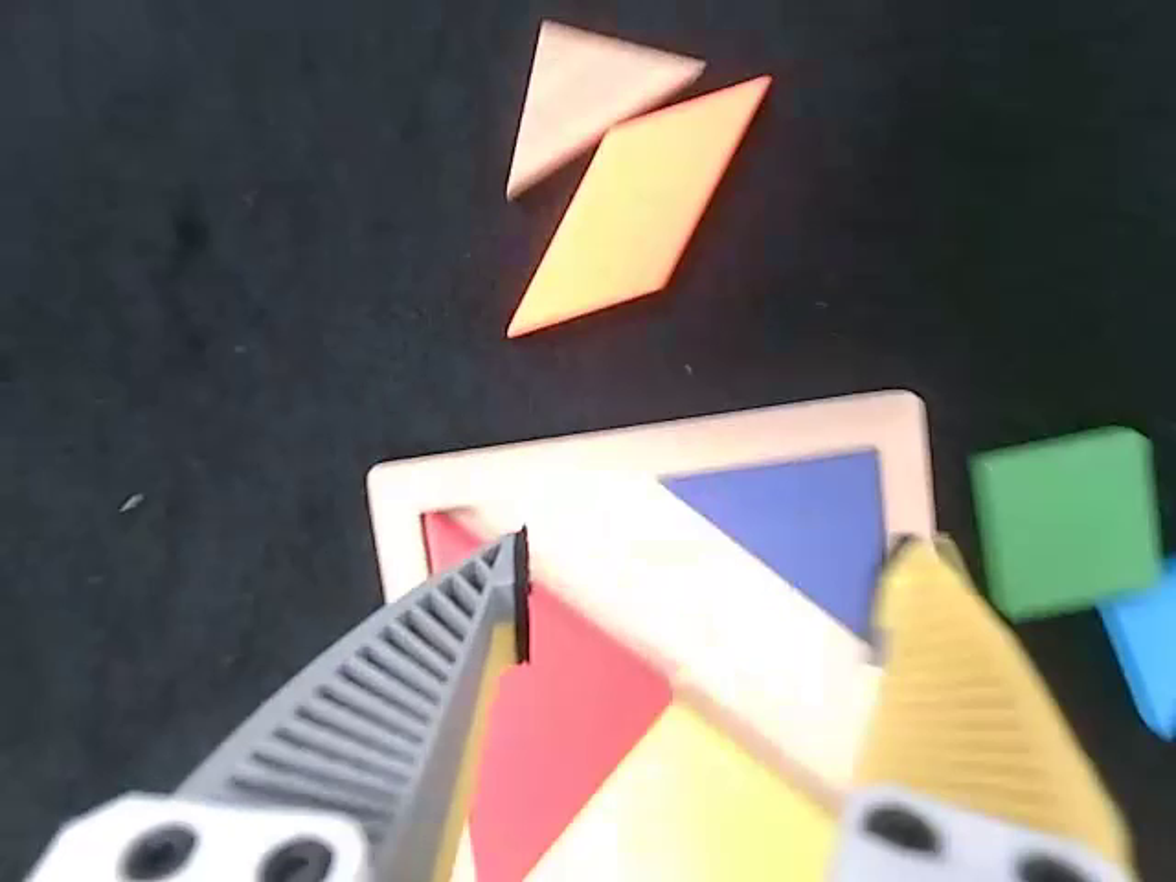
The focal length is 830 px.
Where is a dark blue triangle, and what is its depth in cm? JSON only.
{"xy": [805, 515], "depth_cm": 18.6}
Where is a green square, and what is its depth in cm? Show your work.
Pixel: (1062, 504)
Endpoints: (1056, 439), (1084, 606)
Apparent size = √((1084 - 1056)² + (606 - 439)²) = 169 px
Actual size ≈ 3.8 cm
Depth = focal length × actual size / apparent size = 830 × 3.8 / 169 = 18.7 cm
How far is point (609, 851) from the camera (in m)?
0.194
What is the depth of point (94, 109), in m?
0.176
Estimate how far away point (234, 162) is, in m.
0.178
